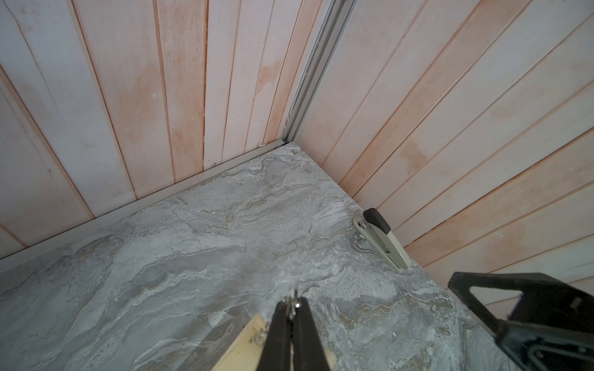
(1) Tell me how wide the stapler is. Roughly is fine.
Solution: about 2 inches
